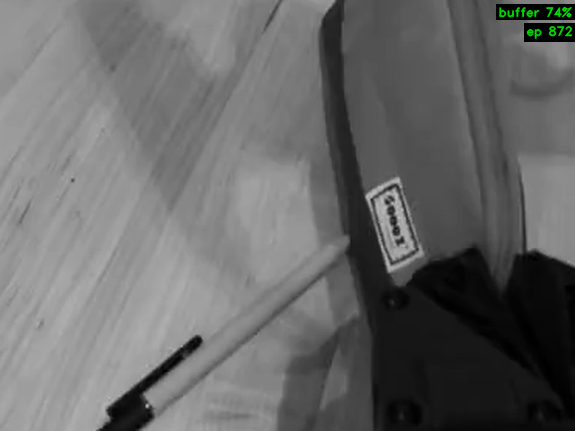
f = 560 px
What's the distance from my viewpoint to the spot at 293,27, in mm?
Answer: Measured from the camera, the spot at 293,27 is 333 millimeters away.
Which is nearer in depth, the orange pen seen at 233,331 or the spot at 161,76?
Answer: Of the orange pen seen at 233,331 and the spot at 161,76, the shallower in depth is the orange pen seen at 233,331.
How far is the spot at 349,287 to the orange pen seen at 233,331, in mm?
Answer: The spot at 349,287 and the orange pen seen at 233,331 sit about 59 millimeters from each other.
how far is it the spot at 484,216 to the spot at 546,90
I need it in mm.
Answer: Measured point to point, the spot at 484,216 and the spot at 546,90 are 204 millimeters apart.
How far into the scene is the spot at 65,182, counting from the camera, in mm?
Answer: In this image, the depth of the spot at 65,182 is roughly 268 millimeters.
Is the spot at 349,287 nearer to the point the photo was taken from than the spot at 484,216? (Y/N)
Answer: N
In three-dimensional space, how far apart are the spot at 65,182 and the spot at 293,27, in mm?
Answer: The actual distance between the spot at 65,182 and the spot at 293,27 is close to 154 millimeters.
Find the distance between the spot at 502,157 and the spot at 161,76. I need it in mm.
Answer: The spot at 502,157 and the spot at 161,76 are 186 millimeters apart.
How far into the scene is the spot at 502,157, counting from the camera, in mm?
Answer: The spot at 502,157 has a depth from the camera of 187 millimeters.
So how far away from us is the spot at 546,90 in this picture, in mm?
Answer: Along the camera's viewing axis, the spot at 546,90 is 346 millimeters out.
